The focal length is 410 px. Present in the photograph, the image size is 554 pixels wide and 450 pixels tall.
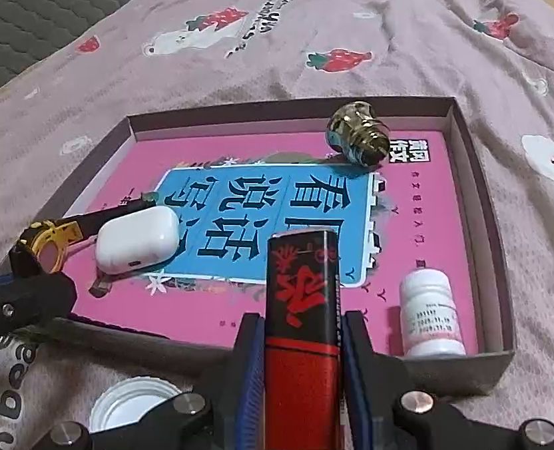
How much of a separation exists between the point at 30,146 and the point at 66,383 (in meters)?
0.332

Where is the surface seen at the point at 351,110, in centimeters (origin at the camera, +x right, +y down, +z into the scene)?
(5.2, -8.1, 27.9)

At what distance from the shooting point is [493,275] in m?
0.180

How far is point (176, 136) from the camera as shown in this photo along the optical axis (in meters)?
0.377

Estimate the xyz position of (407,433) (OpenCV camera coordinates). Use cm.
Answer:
(2.6, 4.2, 7.2)

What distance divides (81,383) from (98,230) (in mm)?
114

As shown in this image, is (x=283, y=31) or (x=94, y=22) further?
(x=94, y=22)

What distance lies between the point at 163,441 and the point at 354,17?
0.566 meters

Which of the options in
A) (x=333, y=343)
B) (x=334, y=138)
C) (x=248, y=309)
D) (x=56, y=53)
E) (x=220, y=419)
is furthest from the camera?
(x=56, y=53)

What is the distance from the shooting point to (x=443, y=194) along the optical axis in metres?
0.255

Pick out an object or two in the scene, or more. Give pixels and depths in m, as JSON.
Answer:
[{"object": "small white pill bottle", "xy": [433, 314], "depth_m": 0.163}, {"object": "white round lid", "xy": [130, 402], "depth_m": 0.180}, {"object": "white earbud case", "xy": [137, 247], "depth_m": 0.246}, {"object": "red-black lighter", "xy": [303, 335], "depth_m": 0.112}, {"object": "gold bottle", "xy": [359, 134], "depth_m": 0.272}, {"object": "yellow-black watch", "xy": [45, 247], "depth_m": 0.248}]

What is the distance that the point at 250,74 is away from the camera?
1.409ft

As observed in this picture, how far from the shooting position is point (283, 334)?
0.375 ft

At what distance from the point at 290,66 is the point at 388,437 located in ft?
1.372

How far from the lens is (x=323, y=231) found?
125mm

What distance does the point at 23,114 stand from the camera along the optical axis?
1.616 feet

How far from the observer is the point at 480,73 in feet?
1.226

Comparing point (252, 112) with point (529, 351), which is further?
point (252, 112)
